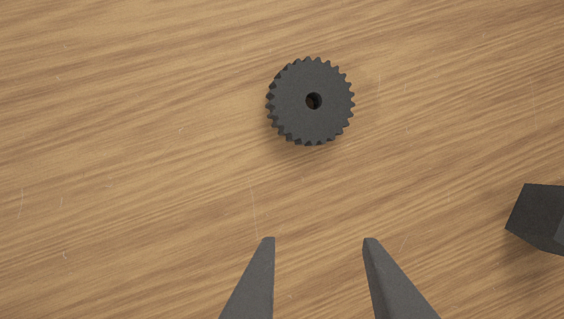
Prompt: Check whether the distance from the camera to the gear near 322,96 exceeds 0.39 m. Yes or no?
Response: no

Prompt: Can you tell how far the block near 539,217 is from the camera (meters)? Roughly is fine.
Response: 0.22

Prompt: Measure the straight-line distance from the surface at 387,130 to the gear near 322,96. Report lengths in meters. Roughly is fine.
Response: 0.05

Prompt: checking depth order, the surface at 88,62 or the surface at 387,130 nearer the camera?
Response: surface at 88,62

